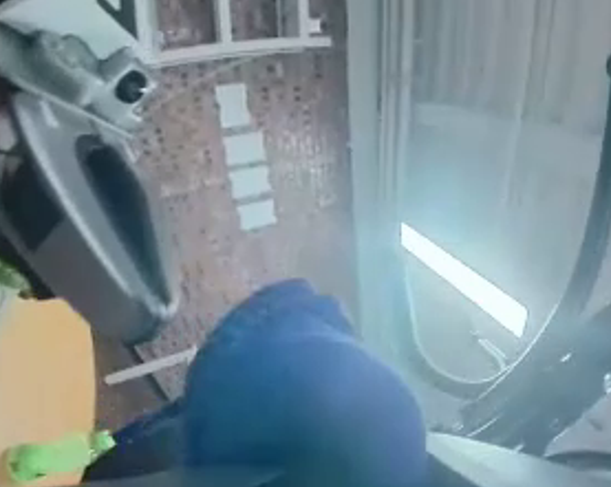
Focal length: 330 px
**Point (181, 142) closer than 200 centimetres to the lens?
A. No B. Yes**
A

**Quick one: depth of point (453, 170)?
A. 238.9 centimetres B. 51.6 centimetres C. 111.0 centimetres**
A

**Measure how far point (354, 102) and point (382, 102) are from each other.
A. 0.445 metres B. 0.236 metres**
B

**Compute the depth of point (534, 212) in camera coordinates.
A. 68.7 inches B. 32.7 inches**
A

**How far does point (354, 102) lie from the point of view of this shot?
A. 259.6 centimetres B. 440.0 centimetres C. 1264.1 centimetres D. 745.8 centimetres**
A

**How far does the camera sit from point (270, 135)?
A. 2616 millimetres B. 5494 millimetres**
A

